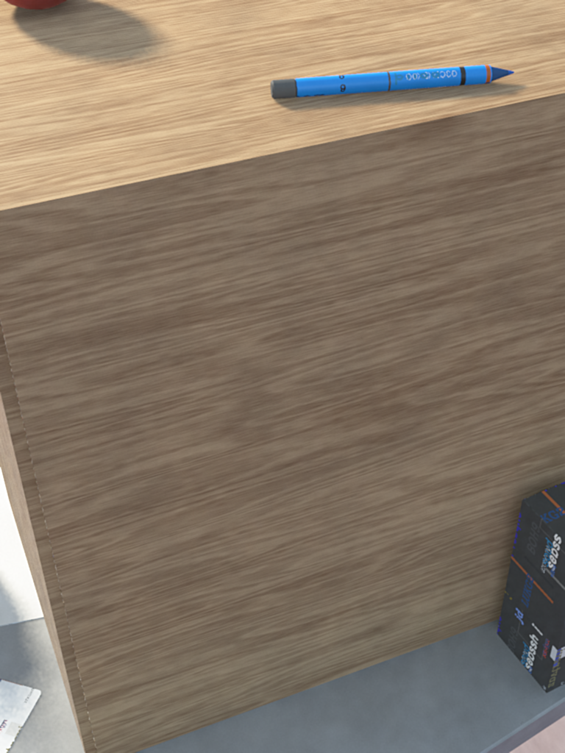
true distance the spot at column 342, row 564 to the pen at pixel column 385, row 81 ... 0.351 m.
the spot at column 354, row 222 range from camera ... 0.593 m.
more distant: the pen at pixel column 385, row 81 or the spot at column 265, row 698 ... The spot at column 265, row 698.
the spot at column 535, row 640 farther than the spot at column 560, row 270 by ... 0.162 m.
